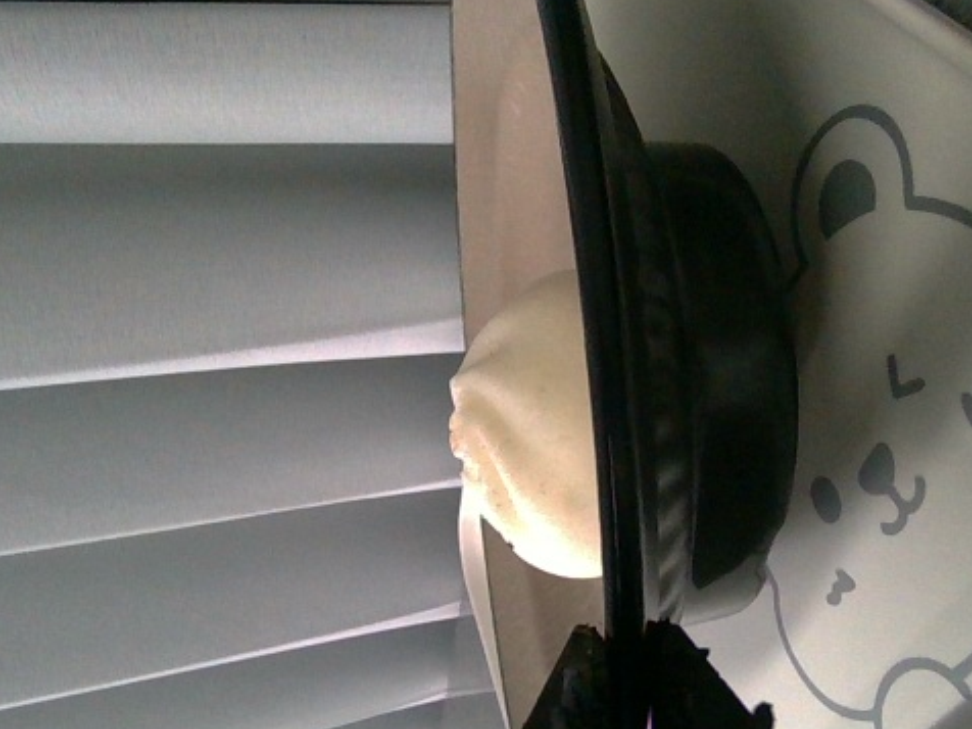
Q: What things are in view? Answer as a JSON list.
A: ["pale bun-like item", "black rimmed dish or pan", "white surface with a bear drawing", "grey slatted panels", "black gripper fingers"]
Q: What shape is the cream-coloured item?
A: Rounded, like a dome
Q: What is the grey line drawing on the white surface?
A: It is a cartoon bear.
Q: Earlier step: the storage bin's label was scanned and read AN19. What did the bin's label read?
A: AN19
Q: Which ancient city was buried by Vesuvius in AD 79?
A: Pompeii
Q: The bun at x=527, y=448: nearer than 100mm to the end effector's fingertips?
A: yes
